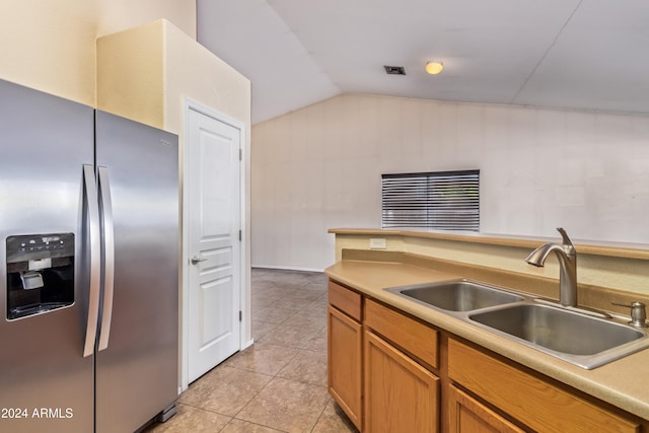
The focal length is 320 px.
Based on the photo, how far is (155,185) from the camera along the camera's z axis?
5.95 ft

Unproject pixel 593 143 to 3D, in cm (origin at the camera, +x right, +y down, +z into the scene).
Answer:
(380, -103, 445)

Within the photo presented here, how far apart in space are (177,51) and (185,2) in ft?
3.66

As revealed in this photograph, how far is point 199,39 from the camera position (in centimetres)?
355

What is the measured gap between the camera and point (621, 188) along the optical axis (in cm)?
434

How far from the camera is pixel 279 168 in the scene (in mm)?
6934

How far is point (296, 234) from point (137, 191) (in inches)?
201

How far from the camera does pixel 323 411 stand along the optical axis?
2.02 metres

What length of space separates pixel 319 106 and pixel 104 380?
5948mm

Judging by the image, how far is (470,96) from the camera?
192 inches

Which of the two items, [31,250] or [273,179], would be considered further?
[273,179]

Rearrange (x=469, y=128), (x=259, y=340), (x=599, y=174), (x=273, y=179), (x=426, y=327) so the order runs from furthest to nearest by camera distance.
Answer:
(x=273, y=179), (x=469, y=128), (x=599, y=174), (x=259, y=340), (x=426, y=327)

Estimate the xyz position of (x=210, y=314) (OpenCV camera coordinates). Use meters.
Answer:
(-0.91, 0.78, 2.51)

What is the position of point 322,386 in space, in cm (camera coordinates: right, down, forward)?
(-1, 125, 231)

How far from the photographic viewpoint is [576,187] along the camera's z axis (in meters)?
4.57

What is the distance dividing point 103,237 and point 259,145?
5.95m

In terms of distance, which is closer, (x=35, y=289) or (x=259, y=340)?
(x=35, y=289)

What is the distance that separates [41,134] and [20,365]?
0.89 m

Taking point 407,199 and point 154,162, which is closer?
point 154,162

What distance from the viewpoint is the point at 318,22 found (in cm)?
346

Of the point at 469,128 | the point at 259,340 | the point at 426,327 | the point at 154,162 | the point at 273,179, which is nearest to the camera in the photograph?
the point at 426,327

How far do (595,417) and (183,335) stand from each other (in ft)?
7.32

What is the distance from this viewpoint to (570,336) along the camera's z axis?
3.84 feet
